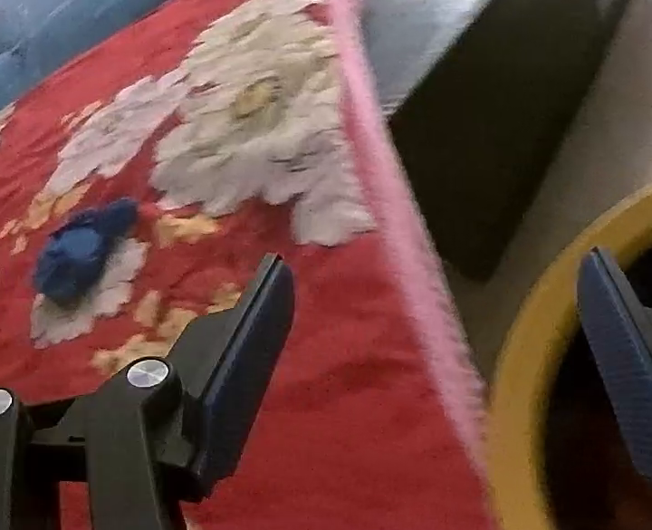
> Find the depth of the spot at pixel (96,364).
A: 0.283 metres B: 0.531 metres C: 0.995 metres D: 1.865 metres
A
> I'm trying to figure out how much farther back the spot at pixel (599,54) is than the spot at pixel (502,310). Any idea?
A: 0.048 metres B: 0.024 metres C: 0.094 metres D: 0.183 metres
D
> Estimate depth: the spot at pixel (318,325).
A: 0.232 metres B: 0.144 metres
A
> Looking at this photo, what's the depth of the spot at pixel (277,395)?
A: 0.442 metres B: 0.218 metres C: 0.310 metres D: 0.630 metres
B
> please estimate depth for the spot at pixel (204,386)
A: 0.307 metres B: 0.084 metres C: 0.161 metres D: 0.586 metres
B
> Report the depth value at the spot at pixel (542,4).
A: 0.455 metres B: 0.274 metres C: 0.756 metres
C
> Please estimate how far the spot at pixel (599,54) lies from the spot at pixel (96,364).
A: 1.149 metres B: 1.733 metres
A
